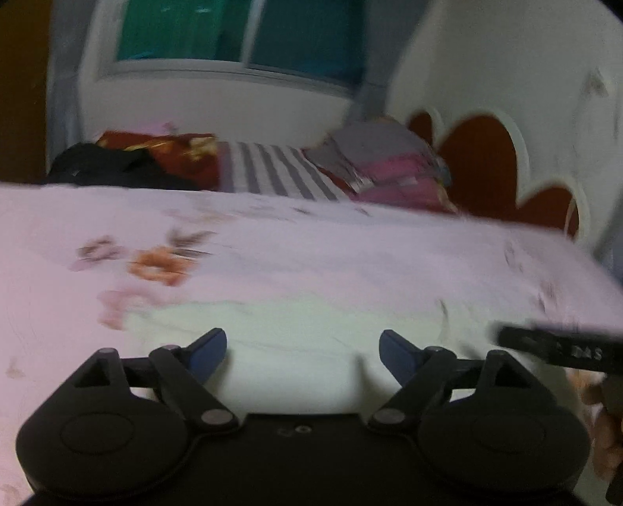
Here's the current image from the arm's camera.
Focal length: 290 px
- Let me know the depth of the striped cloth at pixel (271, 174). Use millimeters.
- 1236mm
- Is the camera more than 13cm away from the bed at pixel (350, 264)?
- Yes
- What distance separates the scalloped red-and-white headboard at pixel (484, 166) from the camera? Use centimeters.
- 125cm
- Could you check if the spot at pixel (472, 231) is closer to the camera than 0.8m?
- Yes
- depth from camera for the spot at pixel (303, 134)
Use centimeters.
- 172cm
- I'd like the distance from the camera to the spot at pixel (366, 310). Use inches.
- 9in
